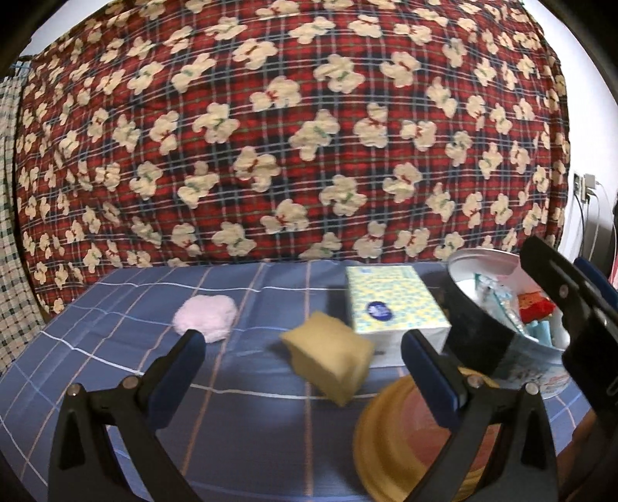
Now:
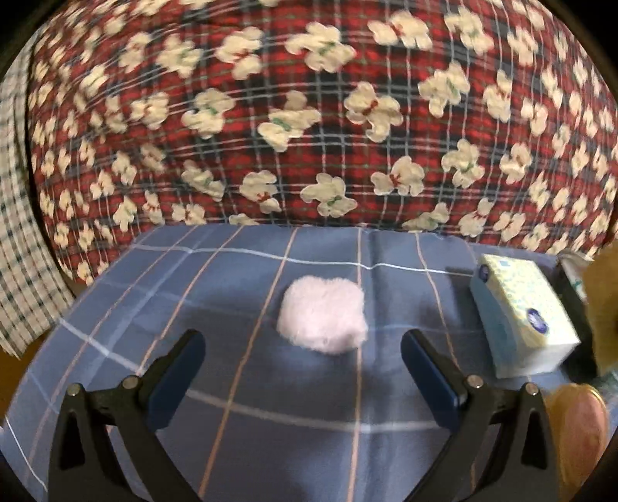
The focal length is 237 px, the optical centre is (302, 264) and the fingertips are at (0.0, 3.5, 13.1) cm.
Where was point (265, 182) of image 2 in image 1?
[187, 232]
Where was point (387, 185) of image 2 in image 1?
[276, 225]
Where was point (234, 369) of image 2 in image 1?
[144, 353]
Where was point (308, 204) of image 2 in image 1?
[219, 247]
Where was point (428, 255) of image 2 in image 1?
[315, 277]
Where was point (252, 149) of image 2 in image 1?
[175, 207]
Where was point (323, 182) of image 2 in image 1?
[227, 228]
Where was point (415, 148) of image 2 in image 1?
[294, 191]
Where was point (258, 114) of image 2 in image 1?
[177, 181]
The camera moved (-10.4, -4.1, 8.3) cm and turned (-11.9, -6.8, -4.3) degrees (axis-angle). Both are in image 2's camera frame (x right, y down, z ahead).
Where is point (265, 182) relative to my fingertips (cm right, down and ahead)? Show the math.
In image 1: (187, 232)
Lens distortion: too large to triangulate
Depth ≈ 31.1 cm
Right of the camera ≈ -5.1 cm
Down from the camera ≈ -11.4 cm
Offset = (right, down, depth) − fingertips = (-5.1, -11.4, 31.1) − (0.0, 3.5, 13.1) = (-5.1, -14.9, 18.0) cm
Would the fingertips close on that exact spot? no
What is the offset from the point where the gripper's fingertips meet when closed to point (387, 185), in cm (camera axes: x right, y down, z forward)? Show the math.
In image 1: (276, 225)
Lens distortion: too large to triangulate
Depth ≈ 29.0 cm
Right of the camera ≈ 11.4 cm
Down from the camera ≈ -10.6 cm
Offset = (right, down, depth) − fingertips = (11.4, -10.6, 29.0) − (0.0, 3.5, 13.1) = (11.4, -14.1, 15.9) cm
Would the fingertips close on that exact spot? no
